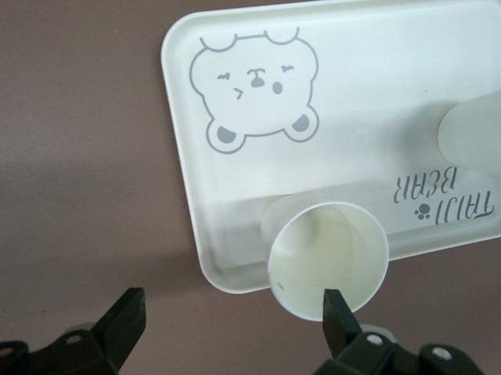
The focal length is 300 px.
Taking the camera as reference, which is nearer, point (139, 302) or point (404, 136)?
point (139, 302)

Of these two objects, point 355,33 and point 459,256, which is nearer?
point 355,33

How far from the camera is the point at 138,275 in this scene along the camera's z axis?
9.88 inches

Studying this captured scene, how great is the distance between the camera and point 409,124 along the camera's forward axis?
26.2 centimetres

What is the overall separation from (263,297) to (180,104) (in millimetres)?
178

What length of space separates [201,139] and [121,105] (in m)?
0.065

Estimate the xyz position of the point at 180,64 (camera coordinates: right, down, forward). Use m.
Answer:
(-0.054, -0.095, 0.227)

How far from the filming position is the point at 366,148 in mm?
260

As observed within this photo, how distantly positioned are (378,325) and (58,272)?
11.37 inches

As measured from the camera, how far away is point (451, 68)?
260 mm

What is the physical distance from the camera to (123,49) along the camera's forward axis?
22.4cm

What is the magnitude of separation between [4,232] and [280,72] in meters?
0.247

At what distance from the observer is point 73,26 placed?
217mm

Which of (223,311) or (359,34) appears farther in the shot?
(223,311)

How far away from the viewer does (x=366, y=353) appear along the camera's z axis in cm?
9.7

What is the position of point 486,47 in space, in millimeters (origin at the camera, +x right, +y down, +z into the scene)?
(202, -125, 261)

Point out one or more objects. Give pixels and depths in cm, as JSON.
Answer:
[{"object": "cup", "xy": [328, 263], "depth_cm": 24.4}]

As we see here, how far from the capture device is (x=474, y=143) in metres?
0.230
